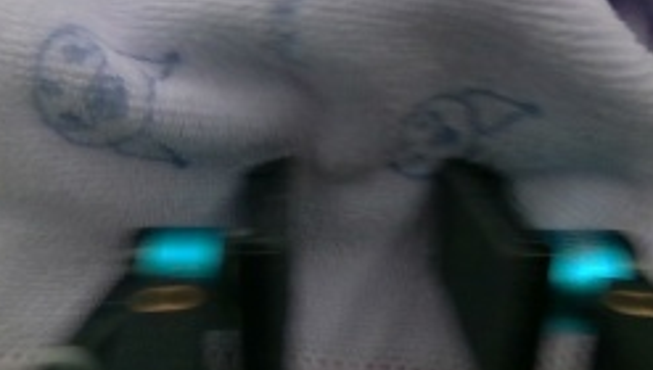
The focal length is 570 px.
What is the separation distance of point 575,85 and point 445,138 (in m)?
0.020

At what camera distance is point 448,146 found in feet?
0.302

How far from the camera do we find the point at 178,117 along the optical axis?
3.25 inches

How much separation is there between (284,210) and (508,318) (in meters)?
0.033

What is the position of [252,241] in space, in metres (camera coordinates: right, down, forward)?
(-0.010, 0.007, 0.075)

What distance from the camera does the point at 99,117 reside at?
0.082 m

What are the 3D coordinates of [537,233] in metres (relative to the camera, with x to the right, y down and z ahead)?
(0.029, 0.007, 0.078)

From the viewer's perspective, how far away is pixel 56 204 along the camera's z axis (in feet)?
0.285

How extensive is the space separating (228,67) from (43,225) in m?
0.038

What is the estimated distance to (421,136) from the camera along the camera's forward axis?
0.091m

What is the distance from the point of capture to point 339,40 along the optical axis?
0.260ft

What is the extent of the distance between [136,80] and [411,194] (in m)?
0.047

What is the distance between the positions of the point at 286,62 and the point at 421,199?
0.106 feet

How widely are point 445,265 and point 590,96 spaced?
0.033 meters

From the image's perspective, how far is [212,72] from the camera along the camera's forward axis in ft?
0.275

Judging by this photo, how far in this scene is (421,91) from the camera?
8.6 centimetres

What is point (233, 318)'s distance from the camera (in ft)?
0.250

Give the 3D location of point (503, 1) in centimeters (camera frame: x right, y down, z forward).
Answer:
(2.4, -2.5, 7.7)
